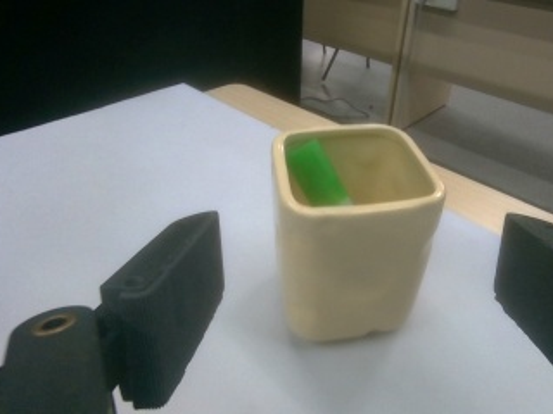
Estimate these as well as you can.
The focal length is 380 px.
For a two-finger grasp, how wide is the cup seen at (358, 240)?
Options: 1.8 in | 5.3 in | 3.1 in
3.1 in

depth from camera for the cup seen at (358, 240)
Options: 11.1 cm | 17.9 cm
17.9 cm

